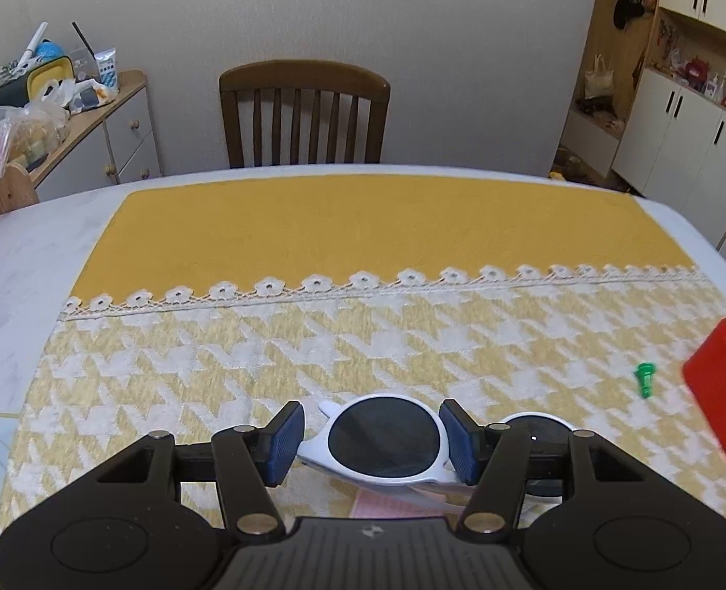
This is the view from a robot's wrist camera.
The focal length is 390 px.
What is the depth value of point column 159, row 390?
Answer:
It's roughly 211 mm from the lens.
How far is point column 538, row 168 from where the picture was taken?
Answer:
It's about 1235 mm away.
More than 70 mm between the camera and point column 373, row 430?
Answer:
yes
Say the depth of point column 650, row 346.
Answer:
Roughly 262 mm from the viewpoint.
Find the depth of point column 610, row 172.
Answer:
2214 mm or so.
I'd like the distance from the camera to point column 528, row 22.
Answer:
The camera is 859 mm from point column 528, row 22.
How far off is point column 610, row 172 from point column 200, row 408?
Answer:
My estimate is 2869 mm.
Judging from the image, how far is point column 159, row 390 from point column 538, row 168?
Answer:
Looks like 1369 mm.
